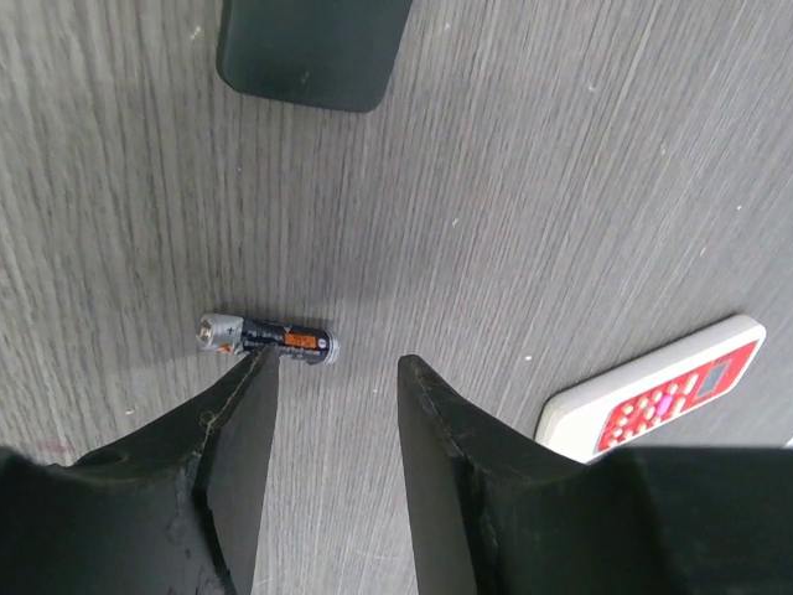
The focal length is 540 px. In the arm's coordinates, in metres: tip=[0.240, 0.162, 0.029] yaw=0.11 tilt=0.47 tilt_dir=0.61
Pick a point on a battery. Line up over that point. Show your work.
Battery: pixel (228, 334)
Where the gripper would land: (313, 323)
Error right in the picture ≈ -0.025 m
Error up in the picture ≈ 0.007 m (measured parallel to the ground, though from here the point appears below the landing spot)
Picture right, in the arm's axes = (cos(yaw), sin(yaw)) = (cos(0.11), sin(0.11)) = (0.994, 0.110)
Picture up, in the arm's axes = (-sin(yaw), cos(yaw)) = (-0.110, 0.994)
Move = error right * picture right + error up * picture up = -0.025 * (0.994, 0.110) + 0.007 * (-0.110, 0.994) = (-0.026, 0.004) m
Goal = tip + move = (0.240, 0.162) + (-0.026, 0.004) = (0.214, 0.166) m
Length of the move = sqrt((-0.026)^2 + 0.004^2) = 0.026 m
Lined up to begin with (within 0.02 m)? 0.026 >= 0.02, so no
